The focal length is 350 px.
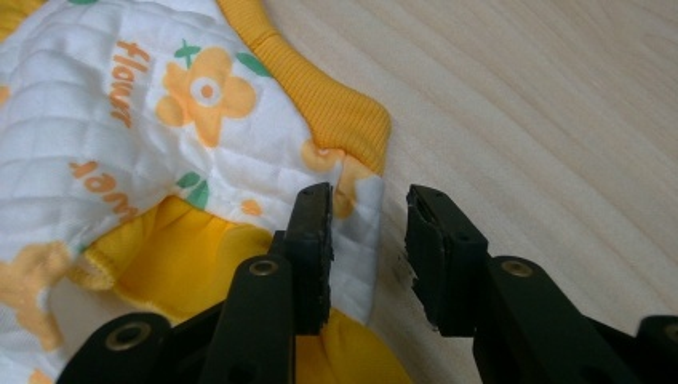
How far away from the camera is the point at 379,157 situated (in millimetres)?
110

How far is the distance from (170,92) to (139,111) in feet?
0.04

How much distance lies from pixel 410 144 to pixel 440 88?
0.03 metres

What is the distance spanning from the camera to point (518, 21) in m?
0.14

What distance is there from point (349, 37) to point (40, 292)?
0.12 meters

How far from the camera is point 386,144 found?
11.4cm

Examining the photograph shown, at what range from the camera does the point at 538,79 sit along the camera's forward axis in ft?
0.43

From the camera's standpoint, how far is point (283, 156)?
103 millimetres

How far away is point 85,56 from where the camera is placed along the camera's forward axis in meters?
0.10

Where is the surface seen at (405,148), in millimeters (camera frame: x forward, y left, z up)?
(124, -24, 16)

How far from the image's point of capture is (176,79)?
103mm

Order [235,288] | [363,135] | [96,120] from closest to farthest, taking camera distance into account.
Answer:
[235,288], [96,120], [363,135]

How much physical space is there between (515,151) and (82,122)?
0.438ft

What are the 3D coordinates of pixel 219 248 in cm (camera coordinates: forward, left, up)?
(9.0, 3.1, -1.5)

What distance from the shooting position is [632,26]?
13.6 cm

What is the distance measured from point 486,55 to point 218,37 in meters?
0.10

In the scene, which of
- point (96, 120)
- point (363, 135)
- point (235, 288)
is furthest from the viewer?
point (363, 135)

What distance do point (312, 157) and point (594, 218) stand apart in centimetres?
9.9

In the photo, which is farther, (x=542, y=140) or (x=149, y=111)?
(x=542, y=140)

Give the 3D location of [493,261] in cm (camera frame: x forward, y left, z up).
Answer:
(6.9, -3.1, -1.4)

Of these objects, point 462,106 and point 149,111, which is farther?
point 462,106

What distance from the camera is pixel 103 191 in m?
0.08

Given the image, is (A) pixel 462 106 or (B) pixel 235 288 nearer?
(B) pixel 235 288
